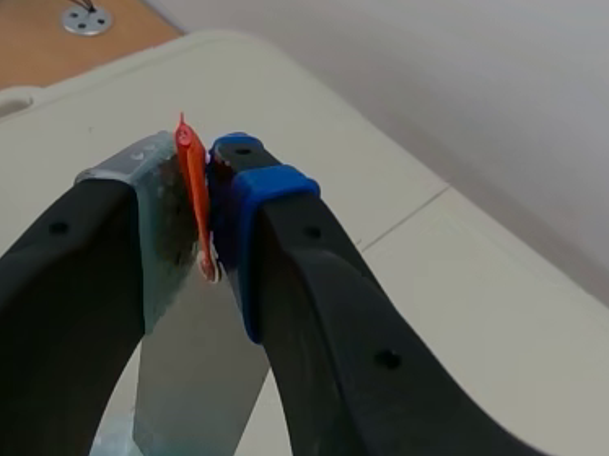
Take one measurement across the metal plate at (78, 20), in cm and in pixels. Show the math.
True size: about 7.1 cm
Edge pixels: (62, 21), (111, 21)
Size in the image = 111 - 62 = 49 px
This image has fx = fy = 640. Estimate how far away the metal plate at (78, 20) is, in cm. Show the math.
Distance from the camera = focal length * true size / size in the image = 640 * 7.1 / 49 = 92.7 cm
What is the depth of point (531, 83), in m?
0.565
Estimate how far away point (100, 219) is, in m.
0.093
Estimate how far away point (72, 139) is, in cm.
48.3
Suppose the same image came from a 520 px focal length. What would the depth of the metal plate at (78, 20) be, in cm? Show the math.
Distance from the camera = focal length * true size / size in the image = 520 * 7.1 / 49 = 75.3 cm
